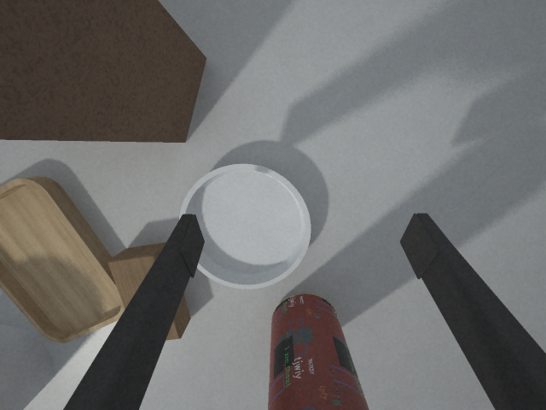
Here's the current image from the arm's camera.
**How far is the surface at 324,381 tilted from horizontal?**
90 degrees

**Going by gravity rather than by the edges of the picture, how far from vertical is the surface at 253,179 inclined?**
90 degrees

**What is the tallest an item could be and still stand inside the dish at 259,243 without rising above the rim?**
1.1 centimeters

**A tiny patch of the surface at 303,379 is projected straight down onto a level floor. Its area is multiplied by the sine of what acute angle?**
0 degrees

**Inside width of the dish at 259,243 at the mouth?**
8.3 centimeters

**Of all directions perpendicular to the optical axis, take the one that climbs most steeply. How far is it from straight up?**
76 degrees

